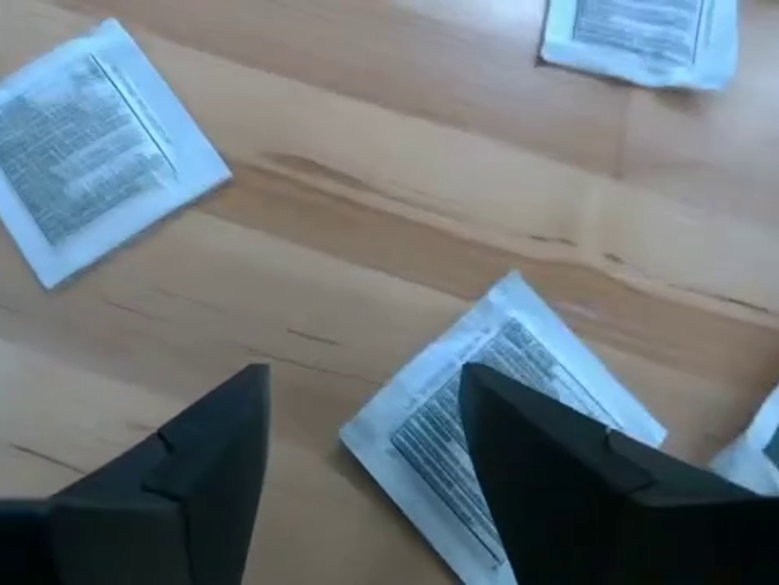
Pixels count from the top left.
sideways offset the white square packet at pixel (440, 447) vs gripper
right: 1.5 centimetres
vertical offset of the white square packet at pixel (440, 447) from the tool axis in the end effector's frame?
down: 1.4 centimetres
